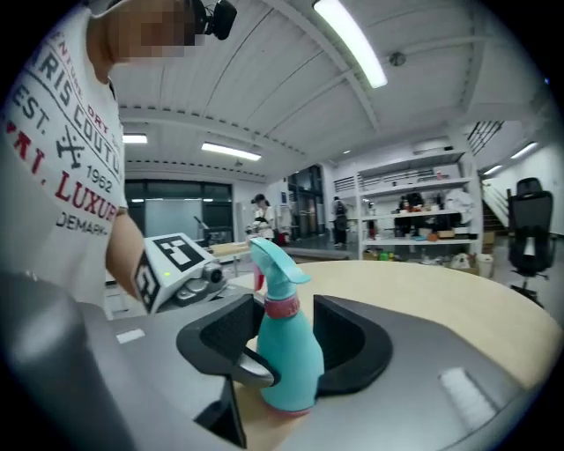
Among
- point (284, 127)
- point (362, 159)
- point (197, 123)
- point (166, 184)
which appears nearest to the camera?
point (197, 123)

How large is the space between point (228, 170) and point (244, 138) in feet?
6.10

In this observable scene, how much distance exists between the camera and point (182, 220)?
3.29 metres

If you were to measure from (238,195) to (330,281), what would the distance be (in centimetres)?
415.8

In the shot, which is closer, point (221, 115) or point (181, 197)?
point (221, 115)

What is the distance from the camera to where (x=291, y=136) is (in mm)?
2436

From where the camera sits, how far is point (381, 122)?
1.80 m

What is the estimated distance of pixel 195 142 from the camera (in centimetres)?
215.6

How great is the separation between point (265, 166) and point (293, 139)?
1.45m

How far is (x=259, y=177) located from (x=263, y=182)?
0.26 m

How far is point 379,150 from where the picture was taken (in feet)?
16.88

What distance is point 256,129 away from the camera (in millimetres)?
2157

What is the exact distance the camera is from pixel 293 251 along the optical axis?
145.96 inches

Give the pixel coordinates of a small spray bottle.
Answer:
(286, 362)

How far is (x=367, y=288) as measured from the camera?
0.37 m

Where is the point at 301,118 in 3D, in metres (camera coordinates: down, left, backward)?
(-1.963, -0.341, -1.933)

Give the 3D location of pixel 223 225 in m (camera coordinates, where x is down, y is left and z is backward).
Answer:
(-0.126, 1.903, -4.086)

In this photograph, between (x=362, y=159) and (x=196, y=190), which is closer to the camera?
(x=196, y=190)
